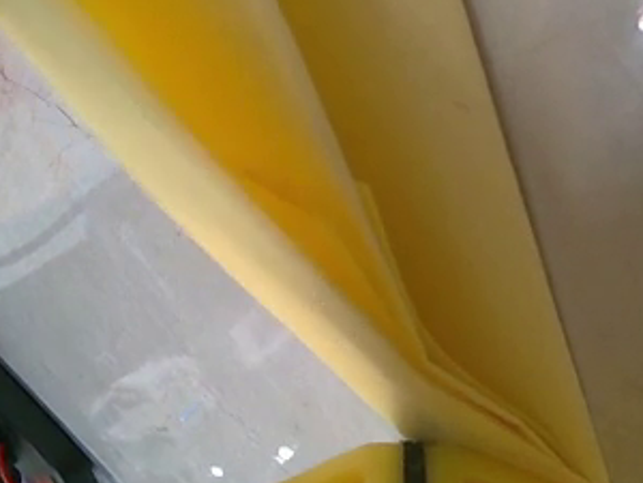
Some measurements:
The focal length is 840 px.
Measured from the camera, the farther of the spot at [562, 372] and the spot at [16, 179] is the spot at [16, 179].
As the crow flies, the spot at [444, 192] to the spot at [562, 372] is 18 mm.
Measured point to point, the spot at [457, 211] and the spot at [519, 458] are 26 mm apart.
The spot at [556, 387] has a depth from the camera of 70 mm.
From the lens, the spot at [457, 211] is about 67 mm away.
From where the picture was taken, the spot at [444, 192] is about 66 mm away.
